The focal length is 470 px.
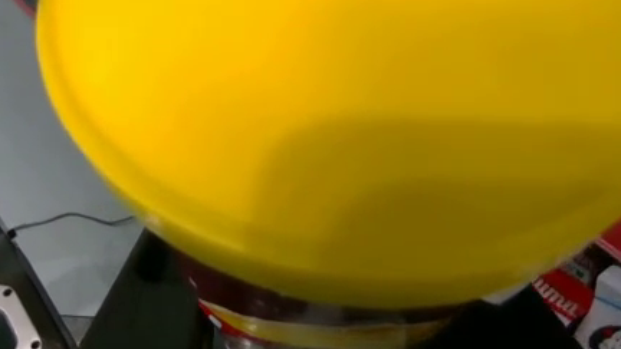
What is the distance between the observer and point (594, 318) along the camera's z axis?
0.649m

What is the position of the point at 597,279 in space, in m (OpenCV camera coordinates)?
(0.376, 0.138, 0.666)

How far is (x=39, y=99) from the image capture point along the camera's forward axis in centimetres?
143.3

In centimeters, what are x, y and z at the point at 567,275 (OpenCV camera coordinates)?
(34.7, 13.7, 68.3)

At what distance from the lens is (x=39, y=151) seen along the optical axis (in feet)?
4.425

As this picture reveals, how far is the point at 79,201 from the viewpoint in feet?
4.218

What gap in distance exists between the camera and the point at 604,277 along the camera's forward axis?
2.177 ft

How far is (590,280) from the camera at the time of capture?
678 millimetres

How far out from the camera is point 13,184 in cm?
129.9

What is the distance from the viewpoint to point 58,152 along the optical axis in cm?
135.0

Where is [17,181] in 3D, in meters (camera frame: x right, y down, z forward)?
(-0.851, 0.022, 1.304)

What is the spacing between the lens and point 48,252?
1220mm
